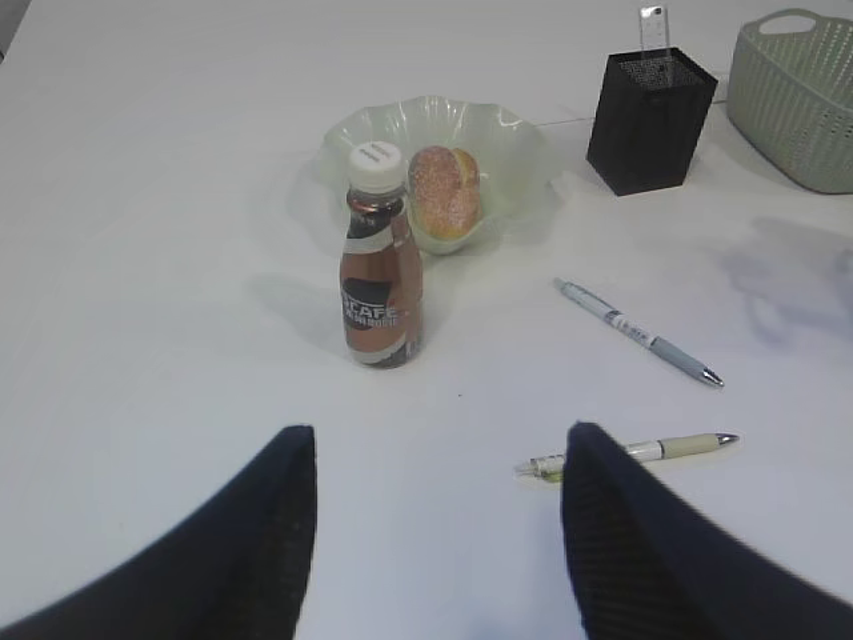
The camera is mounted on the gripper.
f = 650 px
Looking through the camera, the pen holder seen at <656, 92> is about 0.563 metres away.
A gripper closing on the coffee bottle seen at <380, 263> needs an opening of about 0.049 metres.
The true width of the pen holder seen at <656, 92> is 0.094 metres.
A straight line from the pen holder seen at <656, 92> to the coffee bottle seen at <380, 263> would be 0.311 metres long.
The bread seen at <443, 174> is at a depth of 0.550 metres.
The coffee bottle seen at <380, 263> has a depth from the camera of 0.412 metres.
